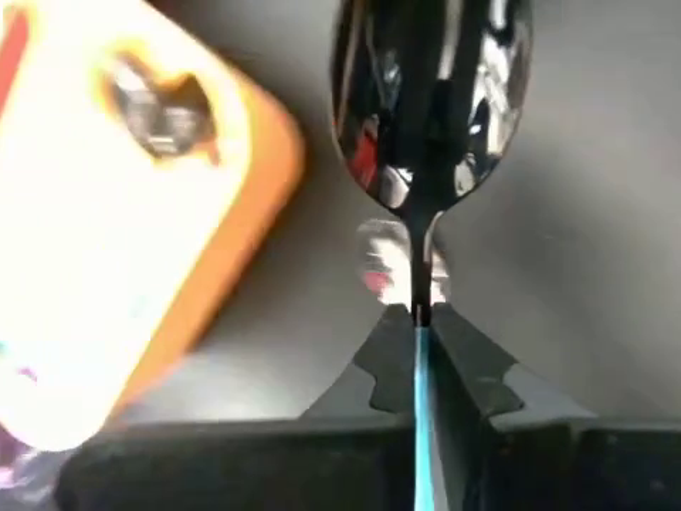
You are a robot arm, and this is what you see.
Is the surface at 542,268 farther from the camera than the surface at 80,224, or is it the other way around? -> Probably the surface at 80,224.
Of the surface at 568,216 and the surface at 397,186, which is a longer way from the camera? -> That's the surface at 568,216.
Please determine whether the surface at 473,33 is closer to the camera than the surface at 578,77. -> Yes.
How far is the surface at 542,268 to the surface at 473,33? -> Around 154 millimeters, point to point.
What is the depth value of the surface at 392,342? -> The surface at 392,342 sits about 81 millimeters away.
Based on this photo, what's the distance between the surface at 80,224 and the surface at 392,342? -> Approximately 280 millimeters.
